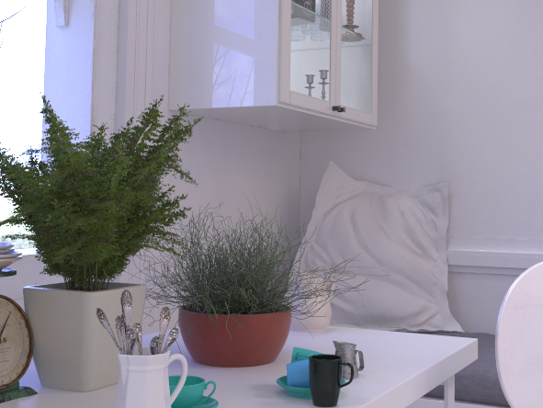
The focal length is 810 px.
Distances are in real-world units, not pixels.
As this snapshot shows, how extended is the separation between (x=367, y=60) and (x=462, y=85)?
390 mm

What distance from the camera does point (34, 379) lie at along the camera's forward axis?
1548 millimetres

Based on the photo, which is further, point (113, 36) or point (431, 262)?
point (431, 262)

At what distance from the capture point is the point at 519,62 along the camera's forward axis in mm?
2982

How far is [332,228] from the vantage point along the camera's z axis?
310 cm

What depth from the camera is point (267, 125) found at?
9.98 ft

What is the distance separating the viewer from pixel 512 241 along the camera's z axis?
2992 mm

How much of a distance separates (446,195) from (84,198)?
1971 mm

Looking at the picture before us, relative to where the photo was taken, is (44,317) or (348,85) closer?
(44,317)

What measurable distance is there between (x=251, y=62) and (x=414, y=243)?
1.05 meters

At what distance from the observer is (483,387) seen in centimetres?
231

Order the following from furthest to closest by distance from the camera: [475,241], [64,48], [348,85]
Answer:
[475,241]
[348,85]
[64,48]

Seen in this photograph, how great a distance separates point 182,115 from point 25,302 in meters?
0.43

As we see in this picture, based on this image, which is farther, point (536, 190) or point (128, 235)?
point (536, 190)

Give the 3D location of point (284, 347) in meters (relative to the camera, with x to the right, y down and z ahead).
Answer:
(0.03, 0.33, 1.88)

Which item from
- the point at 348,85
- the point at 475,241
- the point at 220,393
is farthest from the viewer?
the point at 475,241

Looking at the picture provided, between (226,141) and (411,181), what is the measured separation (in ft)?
2.55

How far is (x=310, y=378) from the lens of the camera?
1.35 m

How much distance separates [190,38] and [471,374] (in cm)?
132

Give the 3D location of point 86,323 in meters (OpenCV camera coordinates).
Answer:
(-0.31, 0.20, 1.41)

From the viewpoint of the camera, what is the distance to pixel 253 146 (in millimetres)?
3066

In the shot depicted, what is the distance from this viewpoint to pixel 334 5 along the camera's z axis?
2743 mm

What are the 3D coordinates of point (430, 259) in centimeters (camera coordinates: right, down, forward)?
(60, 21, 308)
